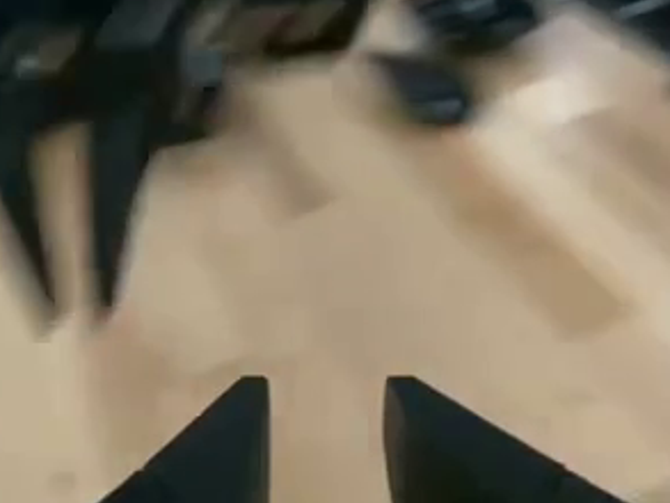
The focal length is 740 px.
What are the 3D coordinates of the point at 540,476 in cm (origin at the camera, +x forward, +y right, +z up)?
(7.6, 2.0, -2.3)

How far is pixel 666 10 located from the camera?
74.9 centimetres

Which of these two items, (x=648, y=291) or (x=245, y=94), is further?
(x=245, y=94)

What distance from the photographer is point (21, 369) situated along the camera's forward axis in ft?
1.262

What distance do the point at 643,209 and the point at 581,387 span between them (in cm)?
12.1

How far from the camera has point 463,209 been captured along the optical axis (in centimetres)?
42.4

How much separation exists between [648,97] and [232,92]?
277mm

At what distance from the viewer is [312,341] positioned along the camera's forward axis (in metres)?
0.372

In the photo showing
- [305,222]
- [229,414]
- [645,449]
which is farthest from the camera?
[305,222]

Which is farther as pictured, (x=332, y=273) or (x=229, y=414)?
(x=332, y=273)

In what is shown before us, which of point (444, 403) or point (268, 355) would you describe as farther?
point (268, 355)

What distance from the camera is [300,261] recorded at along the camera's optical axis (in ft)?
1.357

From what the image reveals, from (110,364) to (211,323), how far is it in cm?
5.7

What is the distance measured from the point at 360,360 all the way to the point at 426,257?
0.074 meters

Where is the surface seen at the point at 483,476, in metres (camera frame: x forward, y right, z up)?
(0.075, 0.015, -0.023)

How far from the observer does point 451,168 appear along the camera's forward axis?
45.2cm

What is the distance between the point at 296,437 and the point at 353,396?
33 millimetres

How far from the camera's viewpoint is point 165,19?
0.205m

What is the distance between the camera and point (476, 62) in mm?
527

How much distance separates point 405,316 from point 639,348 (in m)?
0.106

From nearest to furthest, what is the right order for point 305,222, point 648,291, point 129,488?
point 129,488, point 648,291, point 305,222

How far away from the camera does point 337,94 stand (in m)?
0.525

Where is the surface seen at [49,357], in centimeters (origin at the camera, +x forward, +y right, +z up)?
(38.7, -15.6, -5.8)
